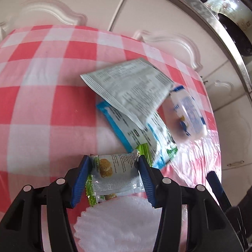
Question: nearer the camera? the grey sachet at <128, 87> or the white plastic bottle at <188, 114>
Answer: grey sachet

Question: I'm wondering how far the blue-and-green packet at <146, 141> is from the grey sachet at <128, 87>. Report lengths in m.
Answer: 0.069

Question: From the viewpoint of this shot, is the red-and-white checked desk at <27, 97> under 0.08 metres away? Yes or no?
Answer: no

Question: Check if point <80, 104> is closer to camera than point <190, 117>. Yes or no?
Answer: yes

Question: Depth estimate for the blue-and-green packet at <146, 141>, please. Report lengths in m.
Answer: 0.139

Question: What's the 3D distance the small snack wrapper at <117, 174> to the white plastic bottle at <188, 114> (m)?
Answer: 0.144

